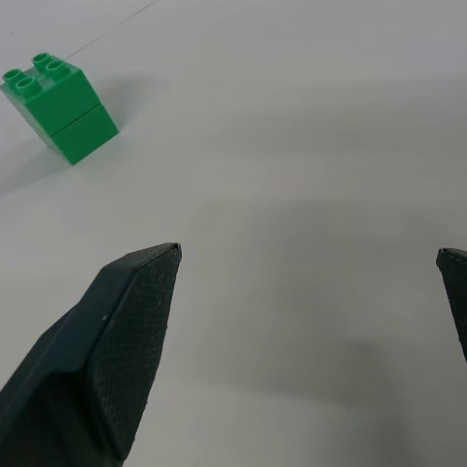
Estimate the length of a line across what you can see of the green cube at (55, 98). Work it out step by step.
Actual size ≈ 5.5 cm
Opposite edges: (32, 67), (94, 150)
Size in pixels = √((94 - 32)² + (150 - 67)²) = 104 px
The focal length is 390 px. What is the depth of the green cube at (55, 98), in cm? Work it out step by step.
Distance = focal length · actual size / size in pixels = 390 · 5.5 / 104 = 20.6 cm
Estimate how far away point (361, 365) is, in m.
0.11
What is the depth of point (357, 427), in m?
0.10
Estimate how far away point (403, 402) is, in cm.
10.0
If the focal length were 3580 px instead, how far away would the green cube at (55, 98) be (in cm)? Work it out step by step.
Distance = focal length · actual size / size in pixels = 3580 · 5.5 / 104 = 189.3 cm
